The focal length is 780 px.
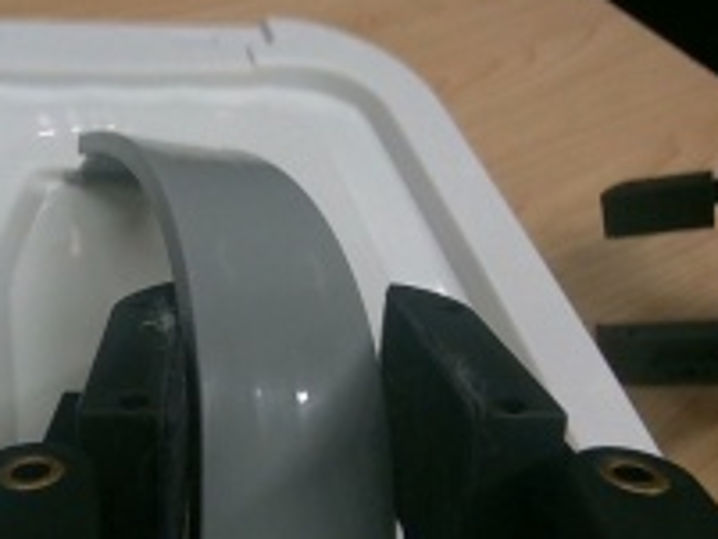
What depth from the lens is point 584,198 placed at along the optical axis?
0.426 meters

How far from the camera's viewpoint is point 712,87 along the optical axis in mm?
541

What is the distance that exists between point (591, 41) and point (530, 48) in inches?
2.01

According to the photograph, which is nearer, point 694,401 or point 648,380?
point 648,380

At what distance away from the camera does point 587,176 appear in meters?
0.439

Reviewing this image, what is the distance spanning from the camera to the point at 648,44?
55.8 cm

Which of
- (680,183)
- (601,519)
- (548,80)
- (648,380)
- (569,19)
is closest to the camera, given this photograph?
(601,519)

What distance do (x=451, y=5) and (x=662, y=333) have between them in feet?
1.044

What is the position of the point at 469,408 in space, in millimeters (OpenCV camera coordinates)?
(10, 13, 74)

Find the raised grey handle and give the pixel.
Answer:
[269, 340]

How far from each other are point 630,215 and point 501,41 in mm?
204

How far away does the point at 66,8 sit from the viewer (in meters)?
0.415

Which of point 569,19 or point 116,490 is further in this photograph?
point 569,19

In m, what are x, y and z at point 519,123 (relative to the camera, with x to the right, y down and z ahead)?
(0.085, -0.079, 0.455)

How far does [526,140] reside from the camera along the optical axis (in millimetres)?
447

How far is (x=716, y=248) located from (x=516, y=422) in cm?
39.0

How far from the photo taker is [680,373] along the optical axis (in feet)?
0.906

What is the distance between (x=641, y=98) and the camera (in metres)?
0.509
